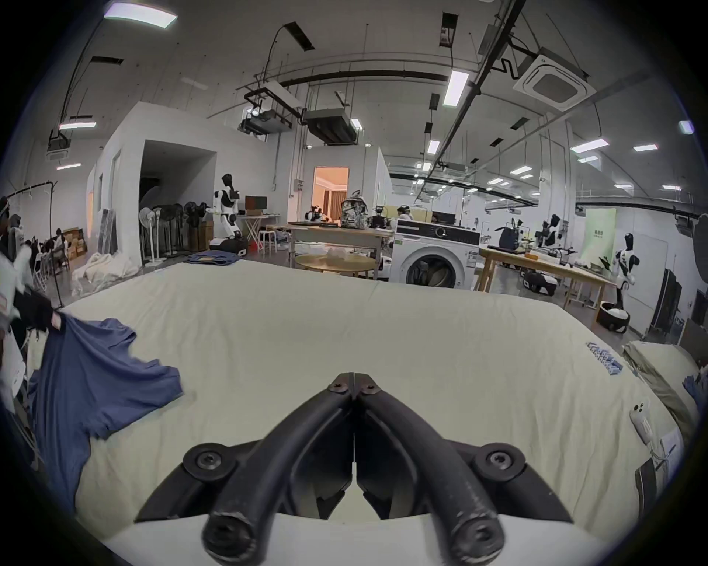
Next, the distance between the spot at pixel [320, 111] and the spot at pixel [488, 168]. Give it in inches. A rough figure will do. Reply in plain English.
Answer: Straight-line distance, the spot at pixel [320, 111] to the spot at pixel [488, 168]: 267 inches.
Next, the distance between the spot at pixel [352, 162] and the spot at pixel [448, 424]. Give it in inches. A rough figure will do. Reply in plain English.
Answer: Straight-line distance, the spot at pixel [352, 162] to the spot at pixel [448, 424]: 266 inches.
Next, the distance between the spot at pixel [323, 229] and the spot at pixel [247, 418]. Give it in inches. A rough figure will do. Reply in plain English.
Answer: Straight-line distance, the spot at pixel [323, 229] to the spot at pixel [247, 418]: 56 inches.
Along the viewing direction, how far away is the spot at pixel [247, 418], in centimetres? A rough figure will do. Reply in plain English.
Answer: Measured from the camera, the spot at pixel [247, 418] is 24 centimetres away.
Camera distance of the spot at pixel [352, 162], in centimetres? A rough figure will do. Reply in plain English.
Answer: The spot at pixel [352, 162] sits 576 centimetres from the camera.
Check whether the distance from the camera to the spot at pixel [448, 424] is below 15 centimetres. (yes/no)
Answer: No
